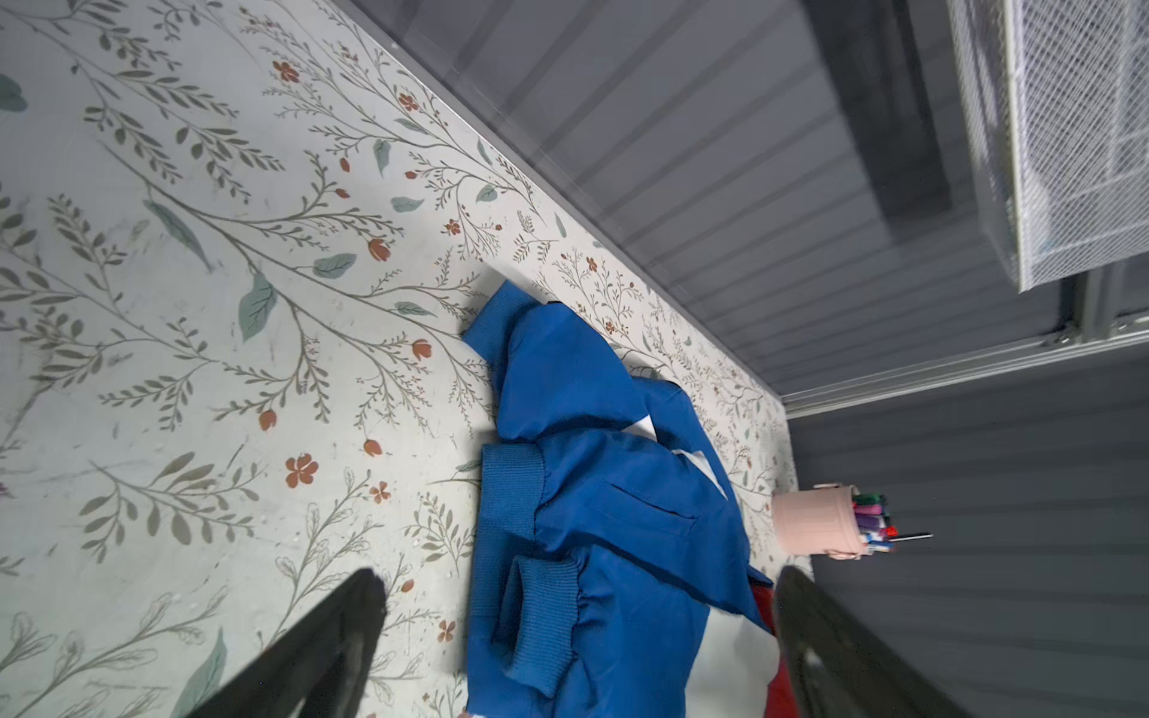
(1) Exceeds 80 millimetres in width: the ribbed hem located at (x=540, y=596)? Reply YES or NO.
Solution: NO
